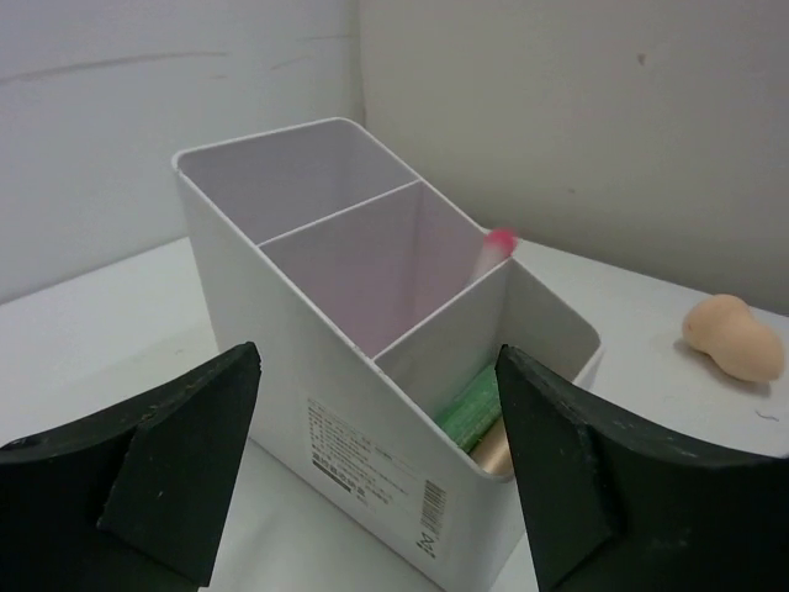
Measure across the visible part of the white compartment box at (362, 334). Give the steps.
True span ≈ 14.0 cm
Endpoints: (266, 449), (464, 214)
Span in the image = √((464 − 266)² + (449 − 214)²) = 307 px
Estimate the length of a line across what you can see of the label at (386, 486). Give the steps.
True span ≈ 6.3 cm
Endpoints: (308, 429), (446, 530)
Span in the image = √((446 − 308)² + (530 − 429)²) = 171 px
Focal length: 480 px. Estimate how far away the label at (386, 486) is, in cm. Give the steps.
Distance from the camera = focal length × true span ÷ span in the image = 480 × 6.3 ÷ 171 = 17.7 cm
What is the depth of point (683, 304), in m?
0.350
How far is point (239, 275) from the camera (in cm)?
17.1
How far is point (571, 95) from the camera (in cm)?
41.6
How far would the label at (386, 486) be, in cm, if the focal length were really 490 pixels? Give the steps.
Distance from the camera = focal length × true span ÷ span in the image = 490 × 6.3 ÷ 171 = 18.1 cm
